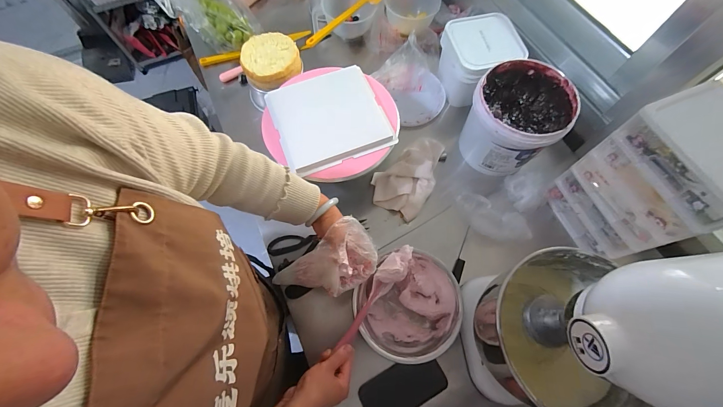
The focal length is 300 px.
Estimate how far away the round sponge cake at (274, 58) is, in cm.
74.7
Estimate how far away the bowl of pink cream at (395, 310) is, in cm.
59.9
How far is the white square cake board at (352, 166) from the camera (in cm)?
66.5
